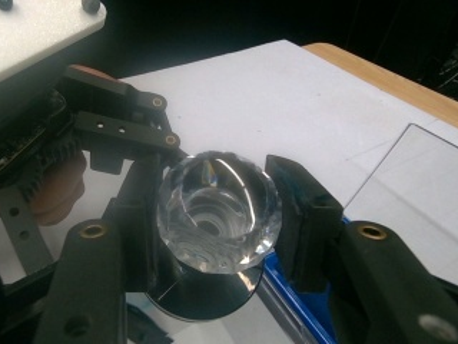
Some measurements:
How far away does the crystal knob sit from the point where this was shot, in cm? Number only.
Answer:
8.9
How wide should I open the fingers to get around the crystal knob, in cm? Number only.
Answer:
3.4
